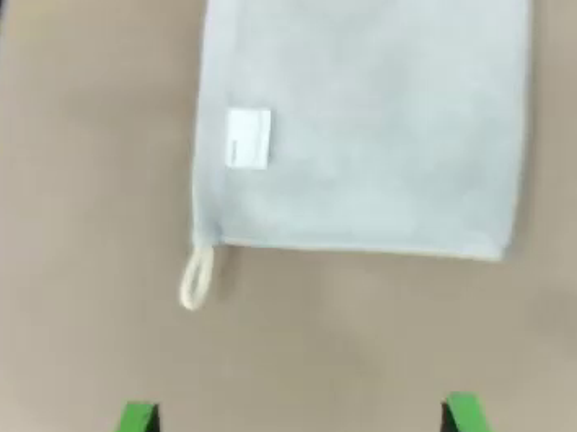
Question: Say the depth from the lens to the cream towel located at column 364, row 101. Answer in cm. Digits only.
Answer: 30.7

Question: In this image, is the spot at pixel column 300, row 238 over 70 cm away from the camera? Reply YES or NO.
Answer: NO

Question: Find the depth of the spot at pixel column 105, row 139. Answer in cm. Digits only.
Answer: 34.1

